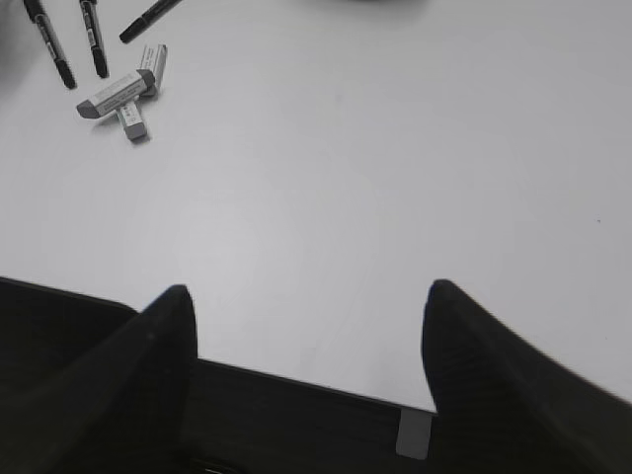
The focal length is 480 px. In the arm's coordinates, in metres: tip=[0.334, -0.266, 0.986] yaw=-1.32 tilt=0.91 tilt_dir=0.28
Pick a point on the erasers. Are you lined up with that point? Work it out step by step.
Erasers: at (118, 93)
Going straight down, the gripper lands at: (323, 445)
Gap right in the picture ≈ -0.156 m
Gap up in the picture ≈ 0.239 m
Picture right, in the arm's axes = (cos(yaw), sin(yaw)) = (cos(-1.32), sin(-1.32)) = (0.248, -0.969)
Picture up, in the arm's axes = (-sin(yaw), cos(yaw)) = (0.969, 0.248)
Move = gap right × picture right + gap up × picture up = -0.156 × (0.248, -0.969) + 0.239 × (0.969, 0.248) = (0.193, 0.210) m
Goal = tip + move = (0.334, -0.266) + (0.193, 0.210) = (0.527, -0.056) m
Distance to move = √(0.193² + 0.210²) = 0.285 m
Lined up (within 0.02 m)? 0.285 ≥ 0.02, so no
